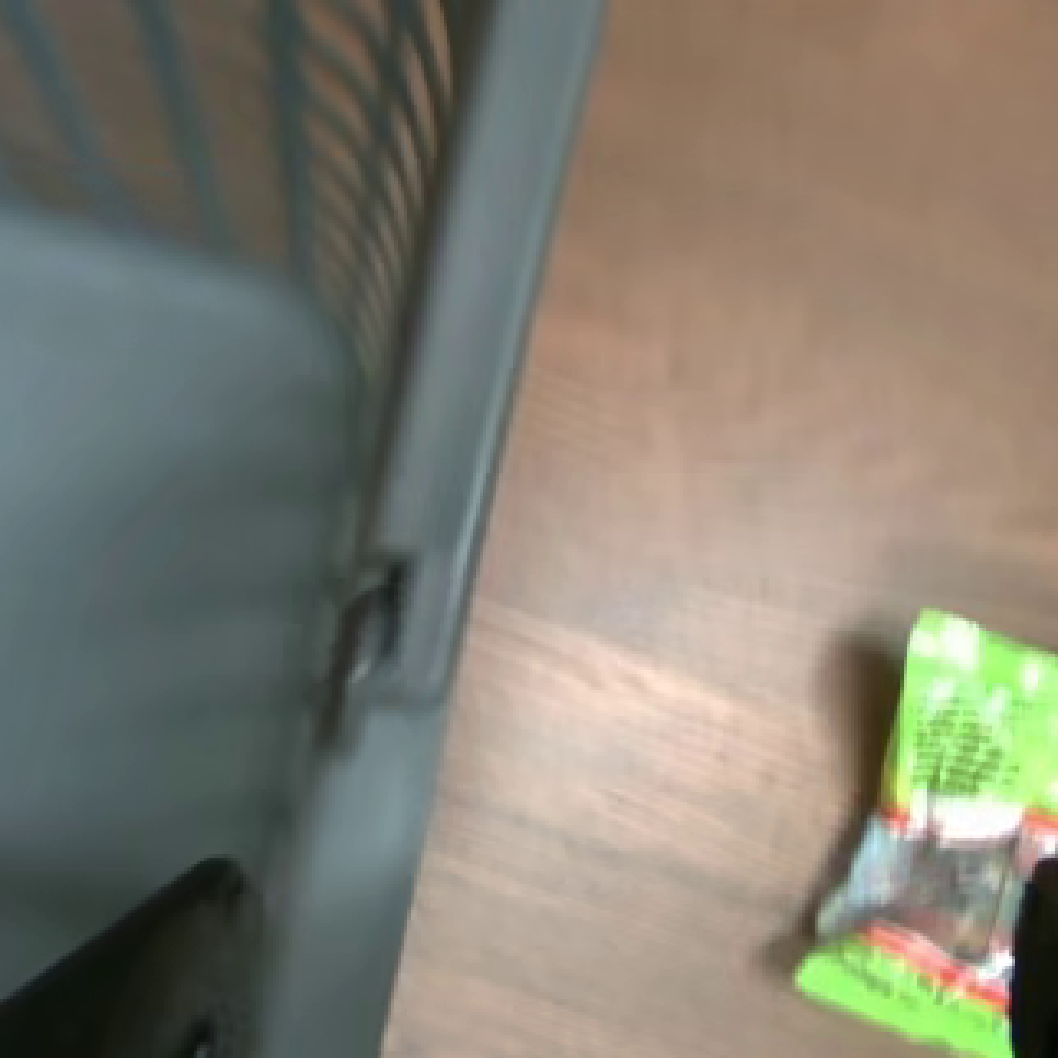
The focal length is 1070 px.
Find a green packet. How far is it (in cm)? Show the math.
Pixel: (1016, 721)
Opposite edges: (916, 1041), (1047, 655)
Apparent size = sqrt((1047 - 916)^2 + (1041 - 655)^2) = 408 px
Real size: about 15.8 cm
Distance = focal length * real size / apparent size = 1070 * 15.8 / 408 = 41.4 cm
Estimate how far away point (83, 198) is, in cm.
36.1
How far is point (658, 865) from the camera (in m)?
0.415
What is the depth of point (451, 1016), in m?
0.395
